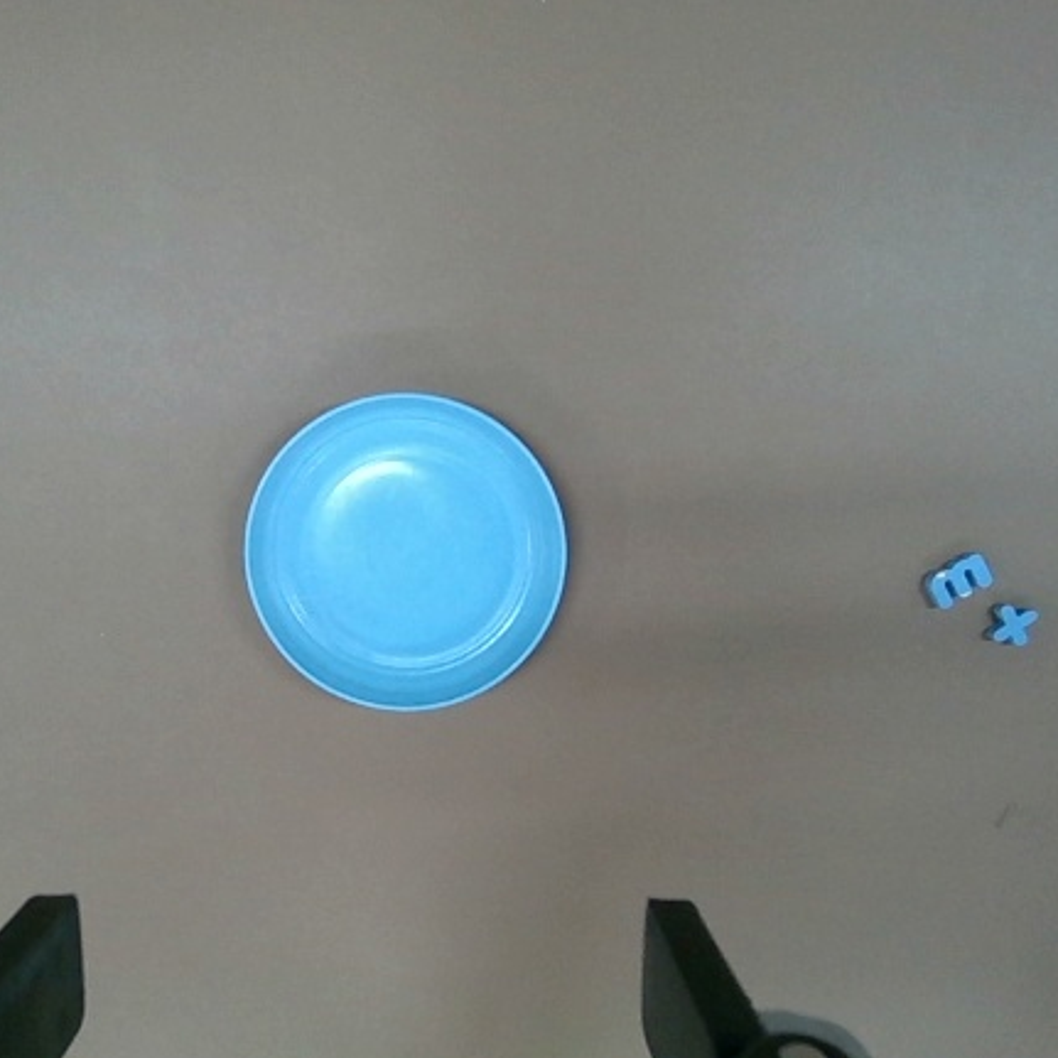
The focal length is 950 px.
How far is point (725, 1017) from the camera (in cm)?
11.6
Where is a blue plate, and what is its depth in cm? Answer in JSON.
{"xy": [406, 536], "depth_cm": 60.9}
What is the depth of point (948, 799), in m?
0.641
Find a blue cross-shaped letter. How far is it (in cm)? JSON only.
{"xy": [1012, 622], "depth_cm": 60.9}
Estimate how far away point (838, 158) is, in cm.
56.3
